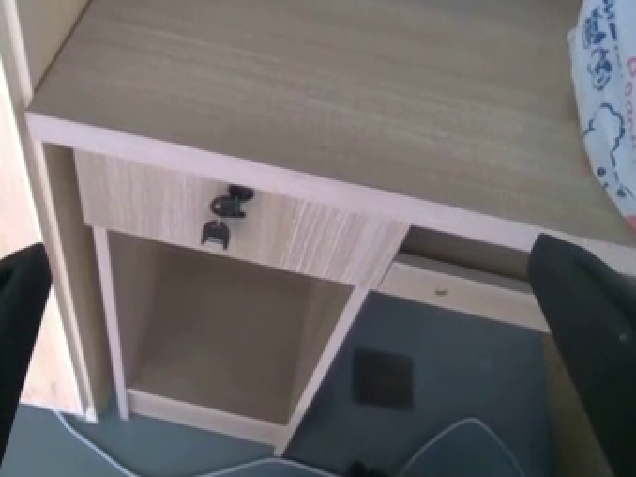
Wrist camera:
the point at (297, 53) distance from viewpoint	566 mm
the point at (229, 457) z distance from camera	1113 mm
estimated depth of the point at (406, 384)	1225 mm
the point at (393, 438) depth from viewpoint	1144 mm
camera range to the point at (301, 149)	495 mm
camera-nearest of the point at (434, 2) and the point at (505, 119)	The point at (505, 119)
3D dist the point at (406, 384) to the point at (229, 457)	374 mm
